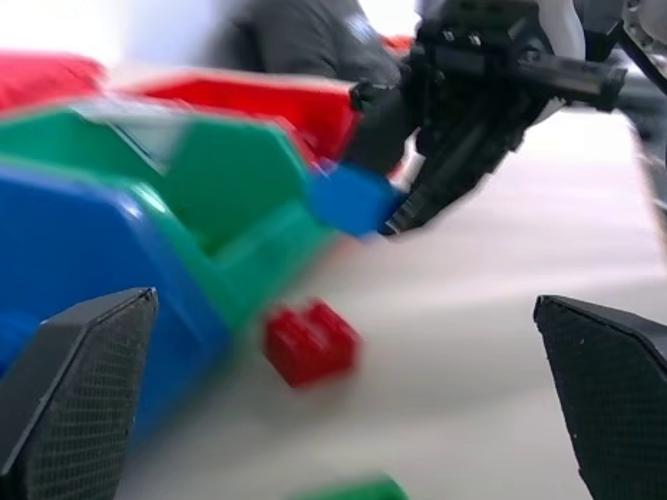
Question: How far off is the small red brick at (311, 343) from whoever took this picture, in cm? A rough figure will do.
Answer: 22 cm.

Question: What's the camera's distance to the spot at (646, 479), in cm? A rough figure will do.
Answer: 7 cm.

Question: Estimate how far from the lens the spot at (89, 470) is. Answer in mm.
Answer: 68 mm.

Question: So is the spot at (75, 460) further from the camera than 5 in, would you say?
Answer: No.

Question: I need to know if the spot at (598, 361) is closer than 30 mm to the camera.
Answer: No.

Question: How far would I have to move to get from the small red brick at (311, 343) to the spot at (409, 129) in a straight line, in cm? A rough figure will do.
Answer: 10 cm.

